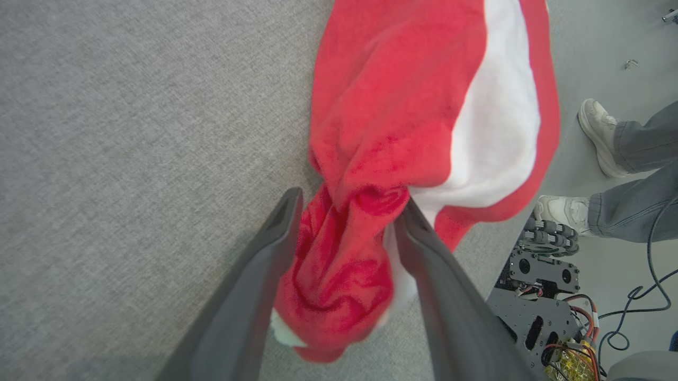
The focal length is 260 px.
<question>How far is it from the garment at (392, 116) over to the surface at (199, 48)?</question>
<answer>About 0.100 meters apart.</answer>
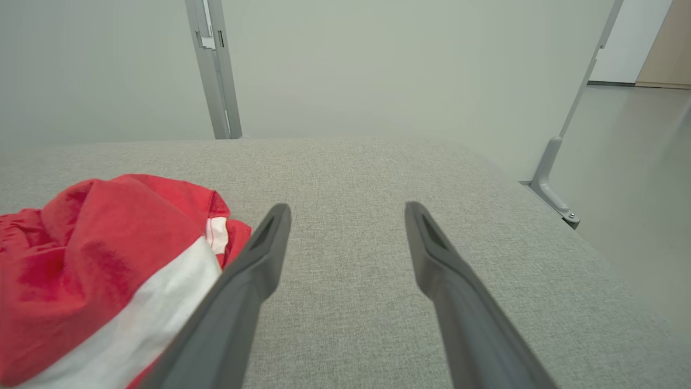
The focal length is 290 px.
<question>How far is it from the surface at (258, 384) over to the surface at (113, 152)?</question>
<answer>About 0.384 meters apart.</answer>
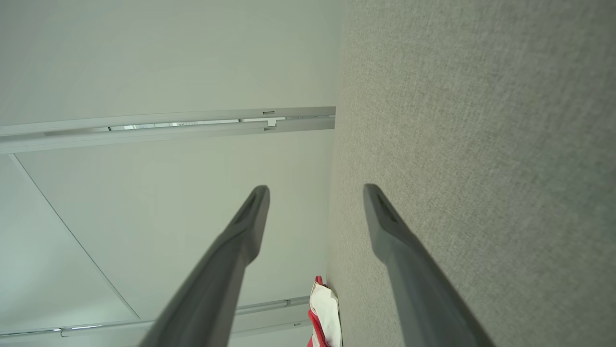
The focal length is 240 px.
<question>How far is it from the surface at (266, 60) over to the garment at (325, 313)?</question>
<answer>About 0.610 meters apart.</answer>
